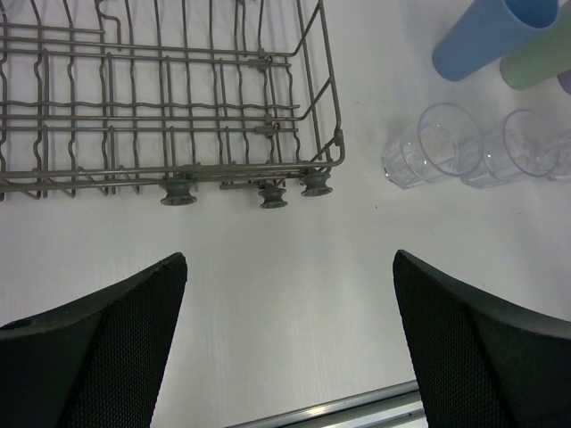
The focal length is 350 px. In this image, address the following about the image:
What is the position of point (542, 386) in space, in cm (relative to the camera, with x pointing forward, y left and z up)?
(6.1, -4.5, -3.0)

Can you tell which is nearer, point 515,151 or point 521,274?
point 515,151

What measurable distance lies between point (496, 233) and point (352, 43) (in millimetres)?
320

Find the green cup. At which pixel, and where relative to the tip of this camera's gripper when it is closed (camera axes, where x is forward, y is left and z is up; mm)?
(540,58), offset (318, -339, 231)

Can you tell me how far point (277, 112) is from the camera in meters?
0.41

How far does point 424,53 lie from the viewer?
1.611ft

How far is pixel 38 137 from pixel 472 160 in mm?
445

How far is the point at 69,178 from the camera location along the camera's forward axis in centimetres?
33.6

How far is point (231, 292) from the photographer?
1.186 ft

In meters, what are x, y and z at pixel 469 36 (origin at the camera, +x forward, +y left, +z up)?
(0.421, -0.218, 0.219)

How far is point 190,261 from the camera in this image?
1.167ft

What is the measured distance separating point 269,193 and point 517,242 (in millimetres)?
358

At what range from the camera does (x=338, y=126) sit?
0.33 m

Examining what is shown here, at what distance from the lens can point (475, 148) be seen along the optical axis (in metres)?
0.38

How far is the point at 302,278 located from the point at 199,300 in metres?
0.11

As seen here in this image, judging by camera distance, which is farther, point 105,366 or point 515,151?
point 515,151

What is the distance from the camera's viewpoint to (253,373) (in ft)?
1.16

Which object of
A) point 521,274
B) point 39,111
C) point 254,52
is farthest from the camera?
point 521,274
